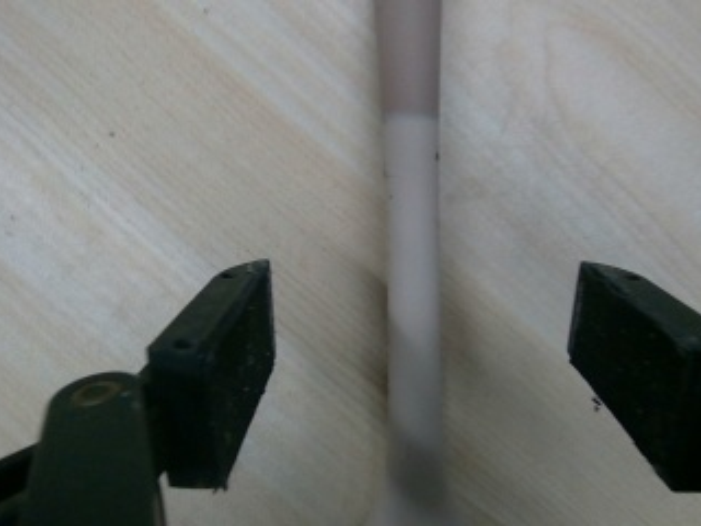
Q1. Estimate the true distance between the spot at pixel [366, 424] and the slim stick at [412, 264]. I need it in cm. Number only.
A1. 4.7

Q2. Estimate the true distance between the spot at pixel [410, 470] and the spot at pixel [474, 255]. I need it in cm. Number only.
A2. 6.1

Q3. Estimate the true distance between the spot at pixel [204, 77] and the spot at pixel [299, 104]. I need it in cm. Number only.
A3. 2.7

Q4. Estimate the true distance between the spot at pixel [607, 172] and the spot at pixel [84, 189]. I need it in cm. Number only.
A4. 14.7

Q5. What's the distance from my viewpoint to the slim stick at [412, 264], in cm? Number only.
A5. 12.5

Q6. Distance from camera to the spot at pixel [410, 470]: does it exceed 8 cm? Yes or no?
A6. yes

